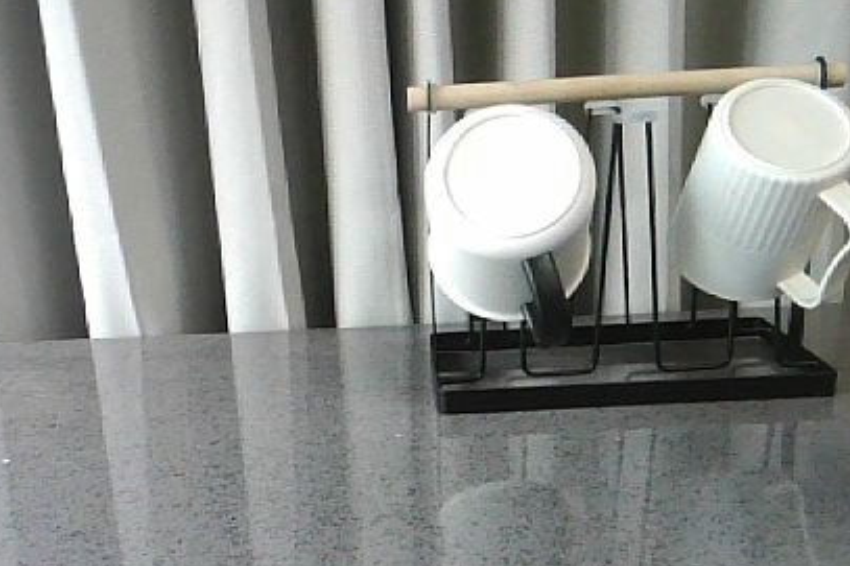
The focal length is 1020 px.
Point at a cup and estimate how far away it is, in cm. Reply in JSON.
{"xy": [780, 151], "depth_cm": 51.0}
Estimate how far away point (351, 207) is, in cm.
73.6
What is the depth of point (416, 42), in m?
0.692
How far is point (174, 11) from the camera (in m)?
0.729
